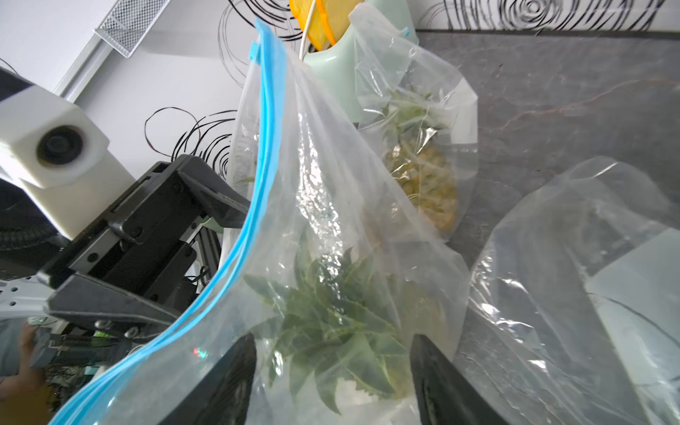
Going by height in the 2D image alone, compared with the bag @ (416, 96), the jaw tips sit lower.
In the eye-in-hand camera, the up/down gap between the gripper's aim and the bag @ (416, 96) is 3.0 in up.
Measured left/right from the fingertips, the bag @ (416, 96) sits 3.9 in right.
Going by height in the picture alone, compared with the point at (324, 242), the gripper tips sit lower.
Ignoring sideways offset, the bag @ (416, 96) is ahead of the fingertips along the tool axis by 10.0 in.
